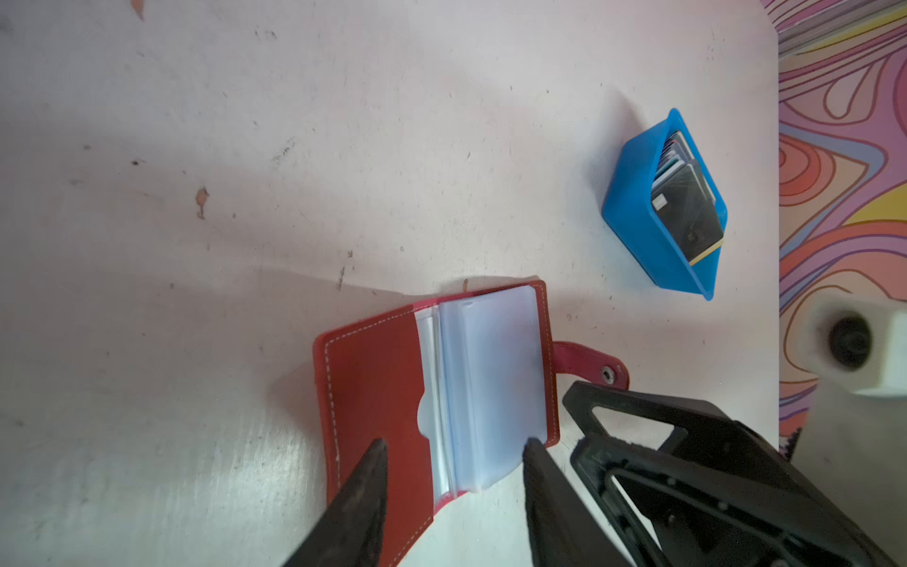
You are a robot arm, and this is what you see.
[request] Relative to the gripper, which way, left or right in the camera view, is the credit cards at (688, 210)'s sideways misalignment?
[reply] right
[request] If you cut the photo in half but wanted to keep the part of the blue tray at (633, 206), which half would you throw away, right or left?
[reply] left
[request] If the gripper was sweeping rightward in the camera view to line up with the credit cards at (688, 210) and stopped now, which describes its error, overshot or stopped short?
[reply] stopped short
